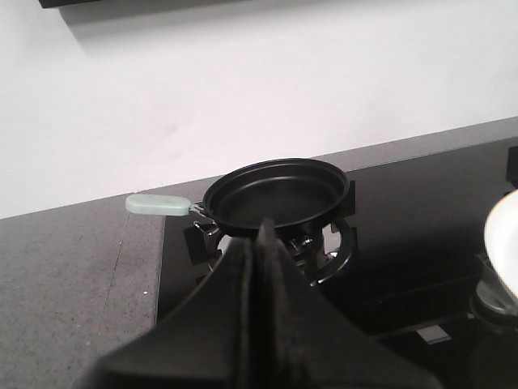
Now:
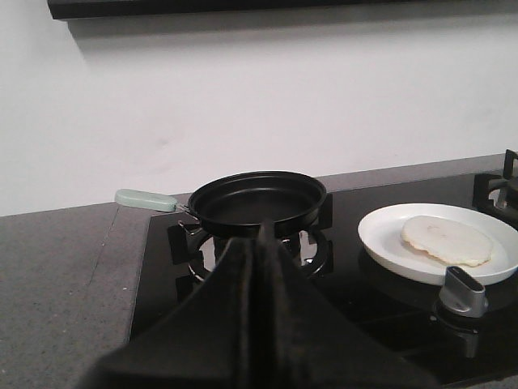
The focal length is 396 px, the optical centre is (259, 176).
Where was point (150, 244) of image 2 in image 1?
[167, 240]
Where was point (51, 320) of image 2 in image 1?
[74, 332]
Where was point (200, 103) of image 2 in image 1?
[207, 85]
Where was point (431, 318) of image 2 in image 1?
[469, 315]
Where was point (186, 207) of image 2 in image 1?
[201, 208]
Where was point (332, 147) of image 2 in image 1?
[349, 121]
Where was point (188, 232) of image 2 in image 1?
[205, 232]
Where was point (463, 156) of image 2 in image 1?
[490, 119]
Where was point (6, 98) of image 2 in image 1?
[6, 96]
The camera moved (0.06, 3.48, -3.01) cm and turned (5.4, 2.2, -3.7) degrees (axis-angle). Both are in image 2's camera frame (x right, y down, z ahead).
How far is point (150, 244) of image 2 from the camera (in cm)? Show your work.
Same point in image 1: (167, 240)
Lens distortion: small
With the camera's turn undone = (167, 240) rotated by (-5.4, -2.2, 3.7) degrees = (144, 273)
Shift in y = 273 - 244 = 29 px
Pixels from centre = 273 - 176 = 97 px
Depth = (focal length * move down - pixels from centre * move ahead) / shift = (396 * 3.48 - 97 * (-3.01)) / 29 = (1378.08 - (-291.97)) / 29 = 1670.05 / 29 = 57.6 cm
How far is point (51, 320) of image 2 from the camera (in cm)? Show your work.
Same point in image 1: (74, 332)
Lens distortion: small
With the camera's turn undone = (74, 332) rotated by (-5.4, -2.2, 3.7) degrees = (35, 367)
Shift in y = 367 - 320 = 47 px
Pixels from centre = 367 - 176 = 191 px
Depth = (focal length * move down - pixels from centre * move ahead) / shift = (396 * 3.48 - 191 * (-3.01)) / 47 = (1378.08 - (-574.91)) / 47 = 1952.99 / 47 = 41.6 cm
